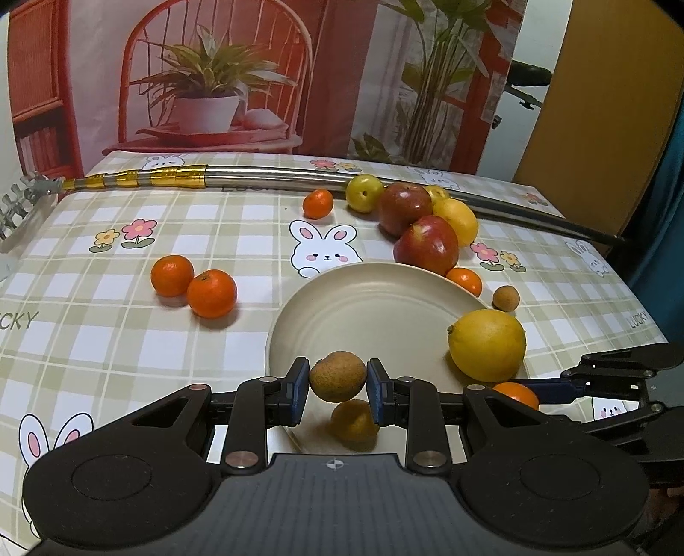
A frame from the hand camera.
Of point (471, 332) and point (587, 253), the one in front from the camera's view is point (471, 332).
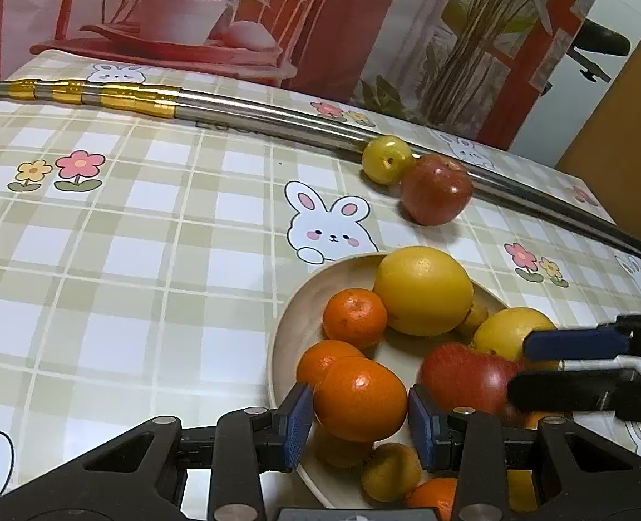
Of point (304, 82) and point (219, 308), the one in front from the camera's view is point (219, 308).
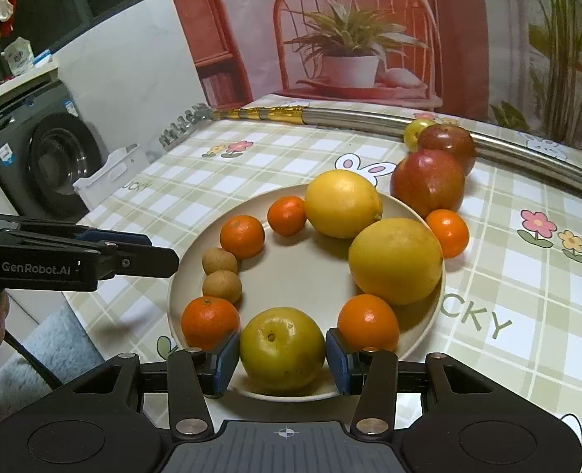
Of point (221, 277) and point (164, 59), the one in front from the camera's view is point (221, 277).
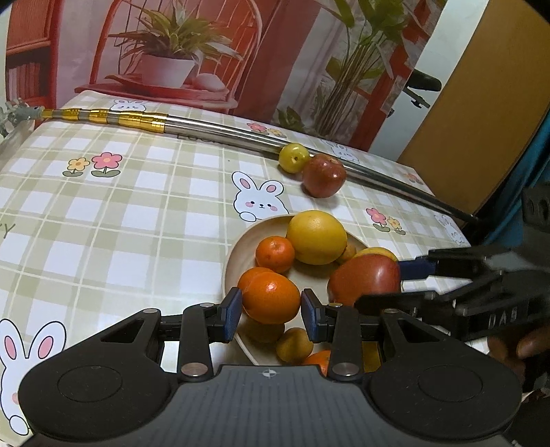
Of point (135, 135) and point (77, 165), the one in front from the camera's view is point (77, 165).
